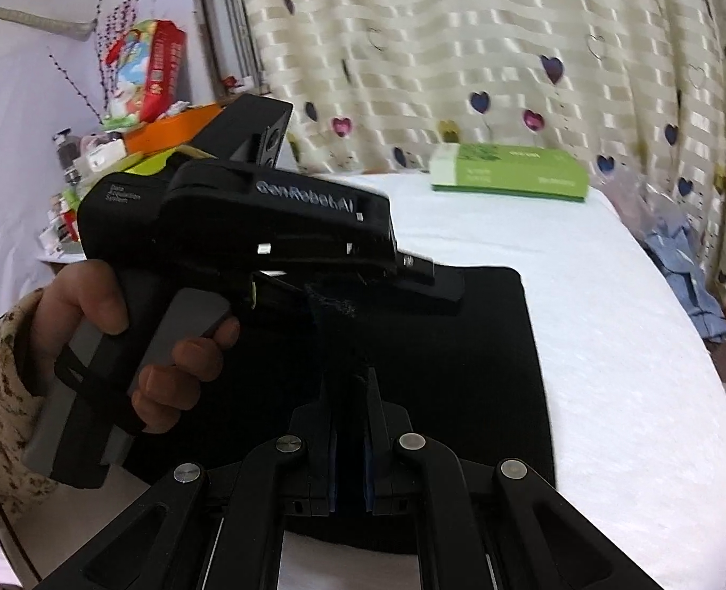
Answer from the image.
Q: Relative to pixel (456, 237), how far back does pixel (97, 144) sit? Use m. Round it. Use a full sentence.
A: Taking pixel (456, 237) as the reference, pixel (97, 144) is farther away by 0.38 meters.
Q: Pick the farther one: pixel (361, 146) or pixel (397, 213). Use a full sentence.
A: Ranking pixel (361, 146) and pixel (397, 213) by depth, the farther comes out as pixel (361, 146).
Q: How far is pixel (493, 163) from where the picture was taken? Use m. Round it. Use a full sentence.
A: From the look of it, pixel (493, 163) is 0.39 meters from the camera.
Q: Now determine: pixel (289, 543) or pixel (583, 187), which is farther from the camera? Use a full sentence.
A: For pixel (289, 543) versus pixel (583, 187), the deeper object is pixel (583, 187).
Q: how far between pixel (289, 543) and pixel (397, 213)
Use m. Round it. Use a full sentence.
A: Measured in 3D, the distance from pixel (289, 543) to pixel (397, 213) is 0.36 meters.
